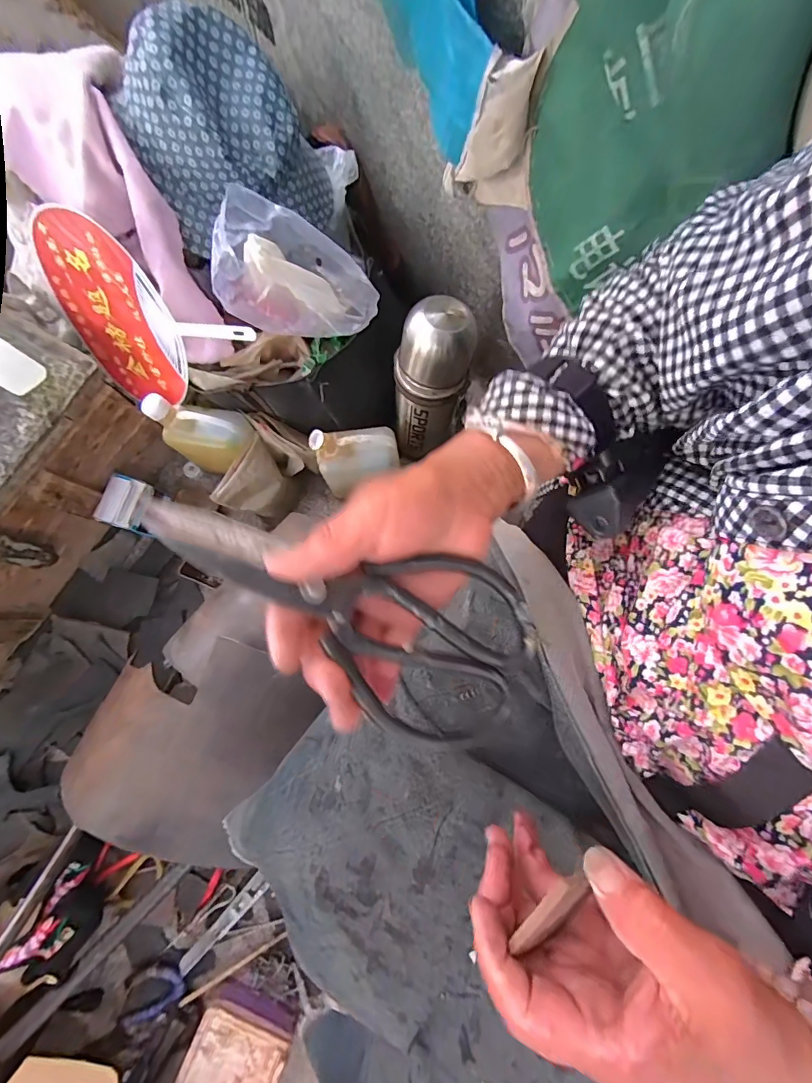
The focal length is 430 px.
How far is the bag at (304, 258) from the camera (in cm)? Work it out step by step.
Endpoints: (212, 233), (376, 315)
Real size ≈ 21.1 cm
Size in the image = sqrt((376 - 212)^2 + (315 - 233)^2) = 183 px
Depth = focal length * real size / size in the image = 430 * 21.1 / 183 = 49.6 cm
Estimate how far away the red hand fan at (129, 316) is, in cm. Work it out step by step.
Endpoints: (45, 204), (247, 341)
Real size ≈ 29.9 cm
Size in the image = sqrt((247 - 45)^2 + (341 - 204)^2) = 244 px
Depth = focal length * real size / size in the image = 430 * 29.9 / 244 = 52.7 cm
